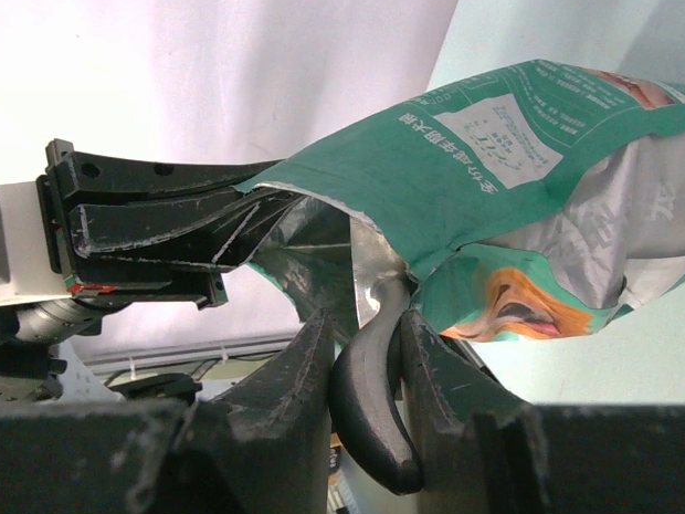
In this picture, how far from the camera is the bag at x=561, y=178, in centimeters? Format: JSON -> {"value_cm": 24.6}
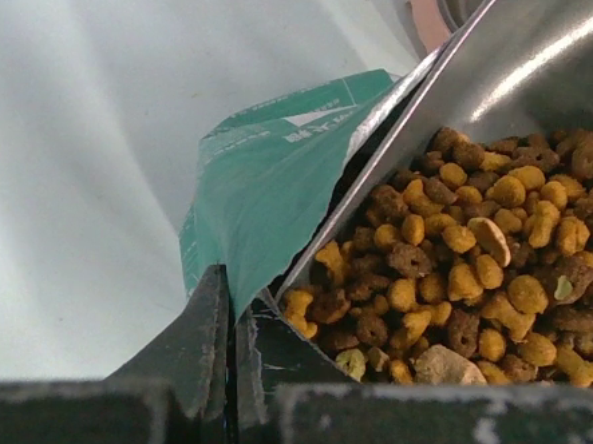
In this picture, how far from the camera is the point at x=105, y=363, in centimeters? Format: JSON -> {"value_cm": 50.0}
